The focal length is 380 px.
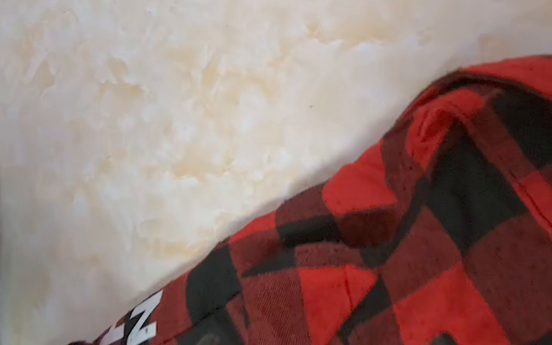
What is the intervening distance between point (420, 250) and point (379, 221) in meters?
0.02

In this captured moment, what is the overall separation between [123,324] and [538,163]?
272 mm

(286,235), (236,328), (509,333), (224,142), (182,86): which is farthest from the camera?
(182,86)

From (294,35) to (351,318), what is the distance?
5.70 inches

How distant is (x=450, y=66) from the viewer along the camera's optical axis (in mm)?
165

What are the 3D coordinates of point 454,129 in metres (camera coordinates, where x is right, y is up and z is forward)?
(0.074, 0.017, 0.148)

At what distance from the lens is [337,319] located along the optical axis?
18.5 cm

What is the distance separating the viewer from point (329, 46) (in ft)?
0.66

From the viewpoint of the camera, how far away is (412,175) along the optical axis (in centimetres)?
15.4

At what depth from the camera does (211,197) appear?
0.26 meters

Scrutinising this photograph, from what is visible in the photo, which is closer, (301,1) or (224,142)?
(301,1)

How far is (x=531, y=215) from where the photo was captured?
0.460 ft

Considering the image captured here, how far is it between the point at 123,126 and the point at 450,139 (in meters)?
0.25

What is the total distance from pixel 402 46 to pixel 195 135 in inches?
5.80

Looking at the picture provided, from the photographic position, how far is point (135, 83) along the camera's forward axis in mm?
299

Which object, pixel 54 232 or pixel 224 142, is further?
pixel 54 232

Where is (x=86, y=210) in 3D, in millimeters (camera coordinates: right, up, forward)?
(-152, -27, 337)

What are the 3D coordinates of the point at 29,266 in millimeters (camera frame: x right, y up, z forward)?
(-225, -80, 391)

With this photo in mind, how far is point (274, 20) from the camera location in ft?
0.73

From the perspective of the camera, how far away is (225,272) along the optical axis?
0.22m

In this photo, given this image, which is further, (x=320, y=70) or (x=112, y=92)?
(x=112, y=92)

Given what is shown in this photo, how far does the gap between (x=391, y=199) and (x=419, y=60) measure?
6.5cm

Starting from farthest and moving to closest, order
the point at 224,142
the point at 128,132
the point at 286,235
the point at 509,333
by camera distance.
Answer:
the point at 128,132 → the point at 224,142 → the point at 286,235 → the point at 509,333
